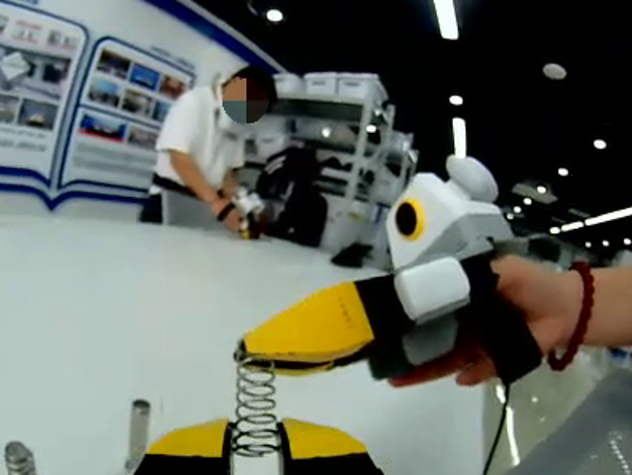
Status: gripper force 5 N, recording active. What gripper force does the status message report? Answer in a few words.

5 N

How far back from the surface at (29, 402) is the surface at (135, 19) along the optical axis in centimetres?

166.3

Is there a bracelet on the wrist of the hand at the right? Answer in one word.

Yes

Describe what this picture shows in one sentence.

A hand holds a white, black and yellow gripper device whose tip touches a metal spring above a white table, while a person in a white shirt stands in the background.

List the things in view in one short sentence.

There are yellow-tipped grippers, metal springs, a white table, a hand with a bracelet, a person in a white shirt, shelves, wall posters and ceiling lights.

